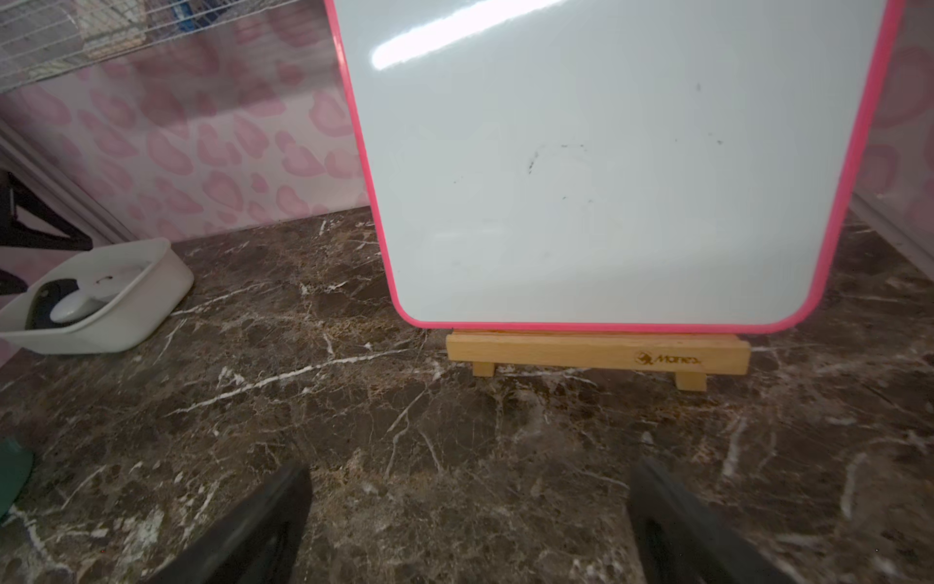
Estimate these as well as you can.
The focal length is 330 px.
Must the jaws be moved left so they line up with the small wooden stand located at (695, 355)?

no

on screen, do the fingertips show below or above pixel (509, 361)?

below

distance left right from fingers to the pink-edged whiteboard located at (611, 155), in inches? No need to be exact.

3 inches right

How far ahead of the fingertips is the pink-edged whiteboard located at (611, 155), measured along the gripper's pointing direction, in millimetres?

approx. 144 millimetres

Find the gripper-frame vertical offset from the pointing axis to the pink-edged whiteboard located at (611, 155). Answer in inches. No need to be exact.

3 inches up

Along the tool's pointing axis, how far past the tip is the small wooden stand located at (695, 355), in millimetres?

approx. 102 millimetres

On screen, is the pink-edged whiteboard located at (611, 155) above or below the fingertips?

above

